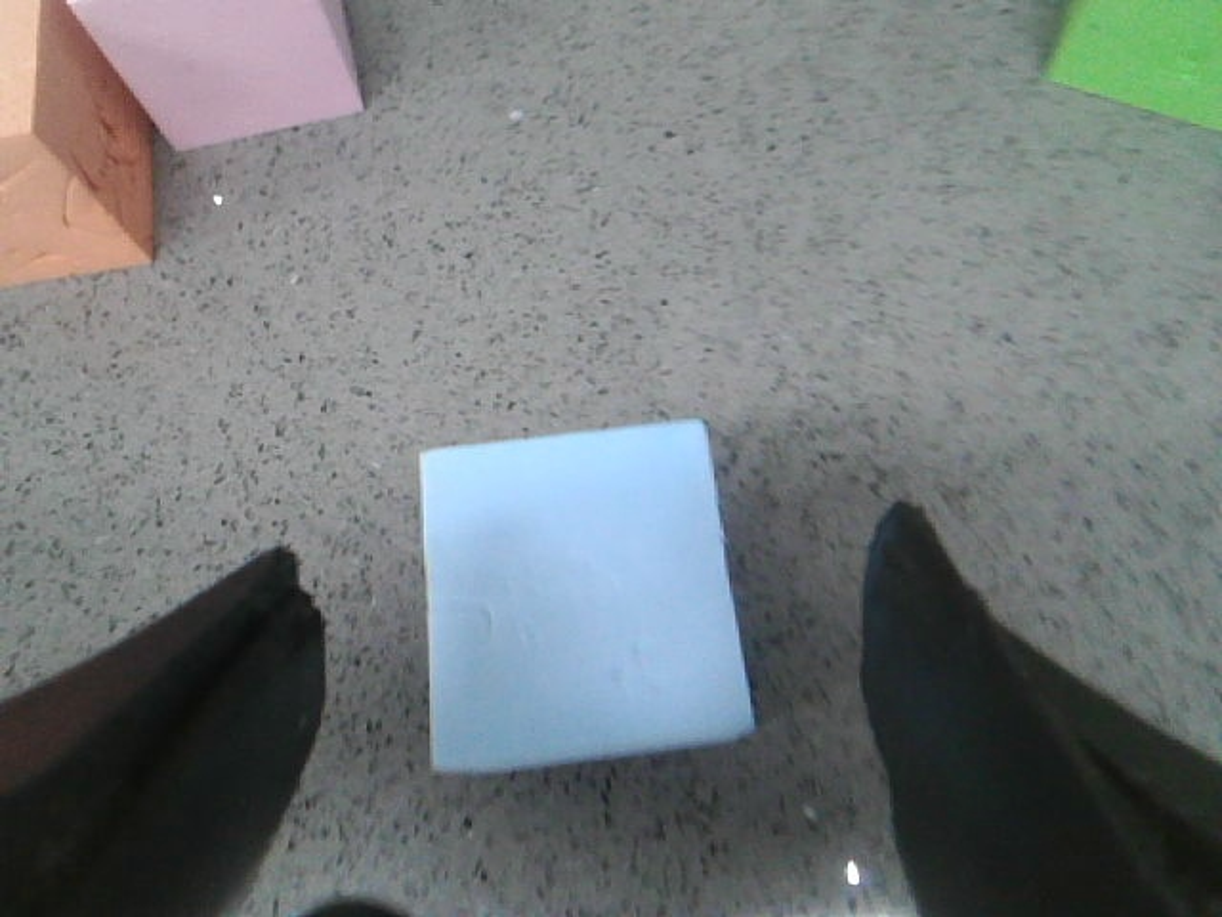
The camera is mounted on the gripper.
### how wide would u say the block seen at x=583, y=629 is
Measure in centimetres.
5.8 cm

